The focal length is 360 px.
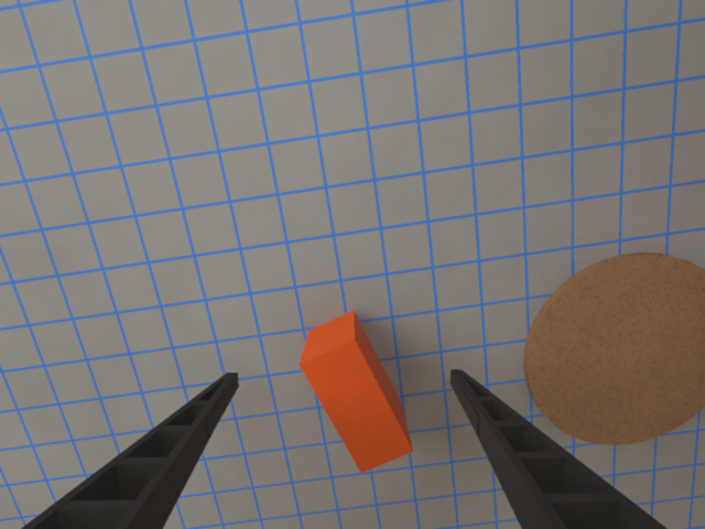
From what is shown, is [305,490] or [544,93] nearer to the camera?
[544,93]

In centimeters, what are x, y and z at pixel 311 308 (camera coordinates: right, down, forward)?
(-1.8, 1.9, 15.5)

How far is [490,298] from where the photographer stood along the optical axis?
0.506 feet

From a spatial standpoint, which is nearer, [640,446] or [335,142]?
[335,142]

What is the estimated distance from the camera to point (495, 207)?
14.5 cm

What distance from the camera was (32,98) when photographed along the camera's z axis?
135mm

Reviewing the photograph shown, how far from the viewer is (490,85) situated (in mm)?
135

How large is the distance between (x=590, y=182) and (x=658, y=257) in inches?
1.66

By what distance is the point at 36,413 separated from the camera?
16.5cm

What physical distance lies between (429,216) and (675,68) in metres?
0.105

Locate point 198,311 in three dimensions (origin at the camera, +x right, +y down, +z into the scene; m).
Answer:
(-0.066, 0.020, 0.155)

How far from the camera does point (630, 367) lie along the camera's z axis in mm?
158

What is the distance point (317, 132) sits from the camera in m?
0.138

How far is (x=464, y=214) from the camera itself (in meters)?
0.146

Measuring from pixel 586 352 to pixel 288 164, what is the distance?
15.0 cm

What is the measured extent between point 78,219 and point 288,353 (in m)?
0.102
